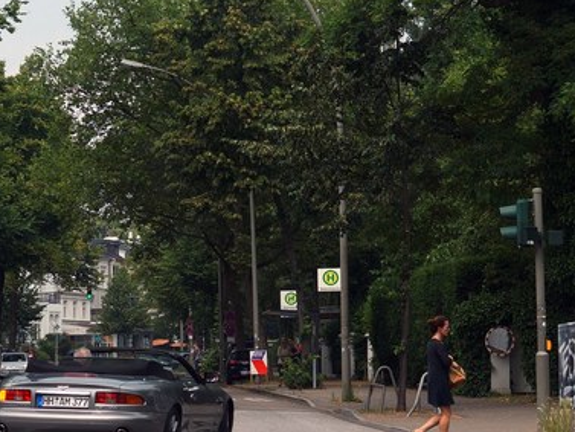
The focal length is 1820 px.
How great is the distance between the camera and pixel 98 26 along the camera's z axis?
71.0 meters

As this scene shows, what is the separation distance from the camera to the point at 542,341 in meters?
23.7

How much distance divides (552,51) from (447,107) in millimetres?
2981

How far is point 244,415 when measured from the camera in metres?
35.3

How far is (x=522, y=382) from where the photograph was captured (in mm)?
41624

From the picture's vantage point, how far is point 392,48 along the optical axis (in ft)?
116

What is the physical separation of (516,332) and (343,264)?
4.73 m

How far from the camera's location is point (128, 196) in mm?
67677

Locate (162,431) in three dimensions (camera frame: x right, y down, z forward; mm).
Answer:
(-1250, 2149, 18210)

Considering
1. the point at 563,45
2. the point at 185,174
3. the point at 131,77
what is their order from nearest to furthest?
the point at 563,45, the point at 185,174, the point at 131,77

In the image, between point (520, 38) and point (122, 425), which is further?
point (520, 38)

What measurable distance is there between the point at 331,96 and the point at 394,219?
350 cm

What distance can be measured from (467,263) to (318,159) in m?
8.93

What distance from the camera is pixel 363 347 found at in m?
63.8

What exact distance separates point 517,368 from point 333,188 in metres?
8.48

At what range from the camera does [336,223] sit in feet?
118

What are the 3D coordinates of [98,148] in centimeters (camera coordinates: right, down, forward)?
(-704, -250, 6770)

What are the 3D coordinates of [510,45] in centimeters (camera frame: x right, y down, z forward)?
(428, -328, 3513)

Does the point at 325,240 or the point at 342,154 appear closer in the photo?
the point at 342,154

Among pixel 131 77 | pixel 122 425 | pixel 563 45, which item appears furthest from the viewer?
pixel 131 77

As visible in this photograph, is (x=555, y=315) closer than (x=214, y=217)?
Yes

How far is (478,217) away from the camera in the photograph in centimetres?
4270

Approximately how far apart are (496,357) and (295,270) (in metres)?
16.6
